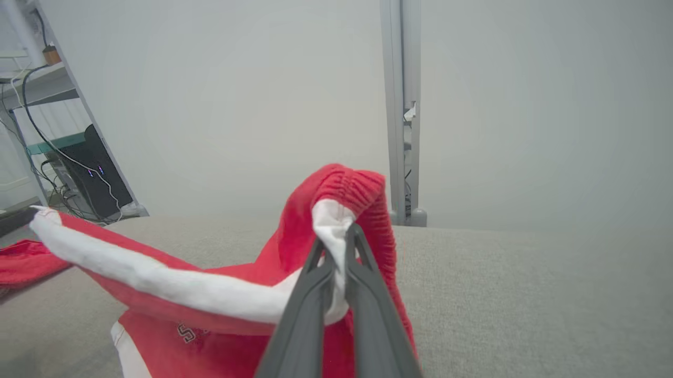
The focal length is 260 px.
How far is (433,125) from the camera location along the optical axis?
1.848 feet

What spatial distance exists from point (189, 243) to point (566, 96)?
70.9 centimetres

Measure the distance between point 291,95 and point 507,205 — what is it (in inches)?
22.37

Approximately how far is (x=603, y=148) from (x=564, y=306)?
1.479 ft

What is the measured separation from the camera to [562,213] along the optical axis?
1.823ft

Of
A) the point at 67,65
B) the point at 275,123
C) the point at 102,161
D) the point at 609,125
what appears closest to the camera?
the point at 609,125

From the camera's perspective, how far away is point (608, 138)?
46.3cm

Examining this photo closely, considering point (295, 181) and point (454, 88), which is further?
point (295, 181)

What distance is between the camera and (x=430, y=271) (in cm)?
28.1

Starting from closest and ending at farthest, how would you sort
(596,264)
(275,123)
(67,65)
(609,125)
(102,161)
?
1. (596,264)
2. (609,125)
3. (275,123)
4. (67,65)
5. (102,161)

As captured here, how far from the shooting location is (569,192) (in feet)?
1.74

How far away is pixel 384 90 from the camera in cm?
55.4

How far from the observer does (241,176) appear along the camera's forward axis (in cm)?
78.9

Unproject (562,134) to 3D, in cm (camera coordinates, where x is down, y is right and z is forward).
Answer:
(-14.7, 44.1, 48.7)

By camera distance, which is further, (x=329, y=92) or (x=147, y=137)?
(x=147, y=137)

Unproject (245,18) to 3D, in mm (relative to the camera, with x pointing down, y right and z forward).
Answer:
(-427, -199, 567)

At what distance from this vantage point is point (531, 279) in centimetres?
25.3

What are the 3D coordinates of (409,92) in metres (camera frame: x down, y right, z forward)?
(-0.252, 0.158, 0.549)

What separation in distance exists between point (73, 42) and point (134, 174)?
16.93 inches

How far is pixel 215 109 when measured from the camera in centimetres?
70.6

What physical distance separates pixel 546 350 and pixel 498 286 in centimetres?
6.9

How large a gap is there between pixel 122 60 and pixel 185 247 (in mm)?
683

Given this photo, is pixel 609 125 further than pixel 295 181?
No
